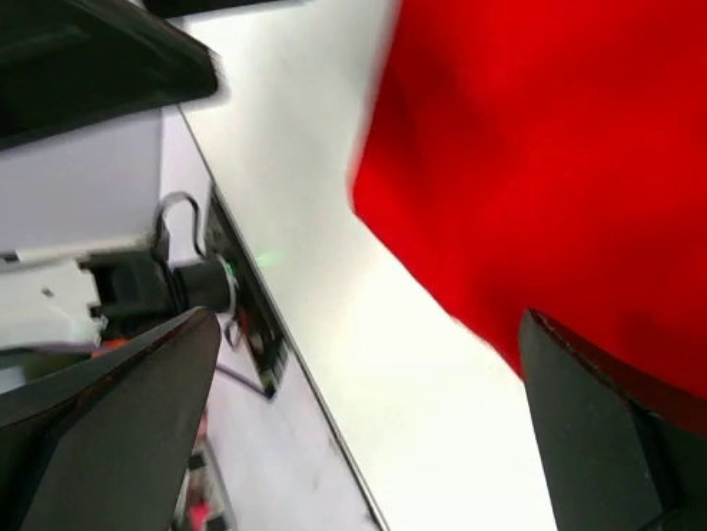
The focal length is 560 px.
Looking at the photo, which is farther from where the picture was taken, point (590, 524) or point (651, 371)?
point (651, 371)

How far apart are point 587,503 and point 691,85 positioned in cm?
13.3

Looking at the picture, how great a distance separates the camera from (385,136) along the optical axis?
0.284 m

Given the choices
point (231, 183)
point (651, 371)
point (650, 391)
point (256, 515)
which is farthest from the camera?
point (256, 515)

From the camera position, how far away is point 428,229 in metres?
0.265

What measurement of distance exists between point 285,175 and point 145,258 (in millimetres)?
176

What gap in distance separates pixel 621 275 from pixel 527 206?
0.047 m

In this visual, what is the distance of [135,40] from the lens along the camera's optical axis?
148mm

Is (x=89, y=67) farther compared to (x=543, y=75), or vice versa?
(x=543, y=75)

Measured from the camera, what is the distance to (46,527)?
0.260 ft

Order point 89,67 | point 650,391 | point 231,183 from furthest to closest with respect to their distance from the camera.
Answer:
point 231,183, point 89,67, point 650,391

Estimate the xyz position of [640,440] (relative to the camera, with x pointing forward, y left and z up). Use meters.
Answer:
(0.077, -0.041, -0.025)

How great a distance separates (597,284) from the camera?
0.197m

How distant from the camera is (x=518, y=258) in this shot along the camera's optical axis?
0.737 feet

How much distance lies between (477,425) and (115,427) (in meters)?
0.244

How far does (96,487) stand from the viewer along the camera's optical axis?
0.301 ft

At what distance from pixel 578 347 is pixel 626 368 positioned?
0.040ft

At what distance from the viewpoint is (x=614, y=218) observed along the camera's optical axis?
0.189 metres

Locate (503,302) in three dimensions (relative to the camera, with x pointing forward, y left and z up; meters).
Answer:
(0.234, -0.063, -0.016)

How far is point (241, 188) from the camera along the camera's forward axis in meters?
0.570

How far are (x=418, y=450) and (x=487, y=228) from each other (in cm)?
18.9

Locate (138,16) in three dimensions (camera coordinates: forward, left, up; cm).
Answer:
(14.7, 5.5, 6.4)

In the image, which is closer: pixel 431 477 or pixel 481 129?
pixel 481 129
